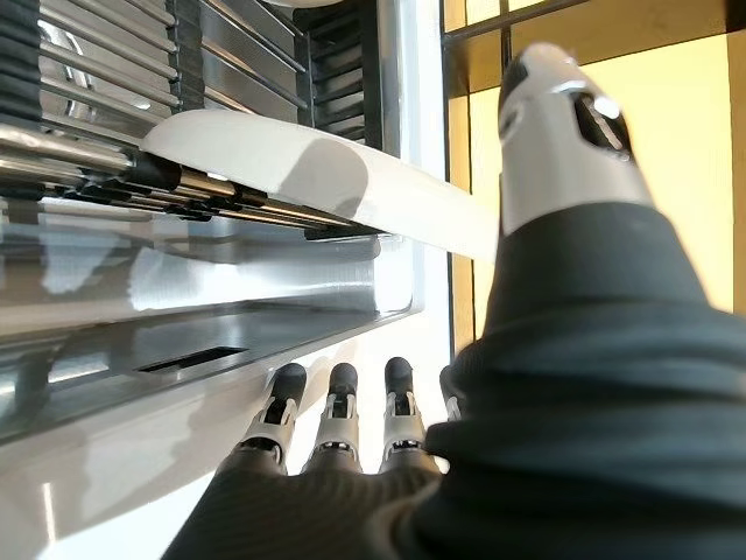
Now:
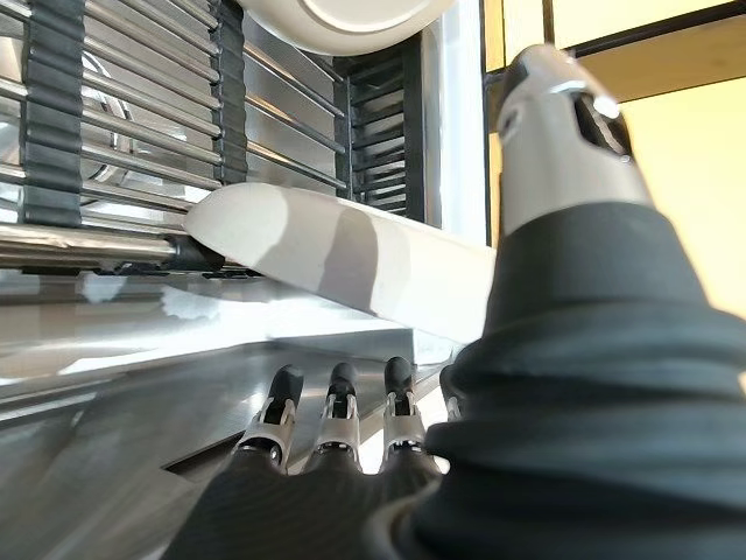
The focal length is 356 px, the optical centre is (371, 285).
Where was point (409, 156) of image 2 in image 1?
[368, 111]
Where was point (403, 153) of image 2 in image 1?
[362, 107]
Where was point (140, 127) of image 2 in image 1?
[97, 64]
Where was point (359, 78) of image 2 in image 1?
[319, 33]
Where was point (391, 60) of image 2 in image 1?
[349, 14]
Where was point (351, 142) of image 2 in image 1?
[313, 98]
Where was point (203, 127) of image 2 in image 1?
[160, 69]
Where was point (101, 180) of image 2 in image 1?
[60, 113]
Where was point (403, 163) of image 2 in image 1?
[363, 118]
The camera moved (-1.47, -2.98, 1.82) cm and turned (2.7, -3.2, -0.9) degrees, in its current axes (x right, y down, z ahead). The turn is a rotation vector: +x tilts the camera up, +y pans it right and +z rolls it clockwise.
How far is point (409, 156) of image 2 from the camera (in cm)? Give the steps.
In image 1: (368, 111)
Lens distortion: small
With the camera's turn undone = (368, 111) rotated by (-2.7, 3.2, 0.9) degrees = (390, 131)
Shift in y = 131 − 156 = -25 px
Pixels from centre = 131 − 285 = -154 px
Depth = (focal length × move down − pixels from centre × move ahead) ÷ shift = (356 × (-2.98) − (-154) × 1.82) ÷ (-25) = (-1060.88 − (-280.28)) ÷ (-25) = -780.6 ÷ (-25) = 31.2 cm
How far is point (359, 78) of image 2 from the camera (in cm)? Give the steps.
In image 1: (319, 33)
Lens distortion: small
With the camera's turn undone = (319, 33) rotated by (-2.7, 3.2, 0.9) degrees = (344, 58)
Shift in y = 58 − 78 = -20 px
Pixels from centre = 58 − 285 = -227 px
Depth = (focal length × move down − pixels from centre × move ahead) ÷ shift = (356 × (-2.98) − (-227) × 1.82) ÷ (-20) = (-1060.88 − (-413.14)) ÷ (-20) = -647.74 ÷ (-20) = 32.4 cm
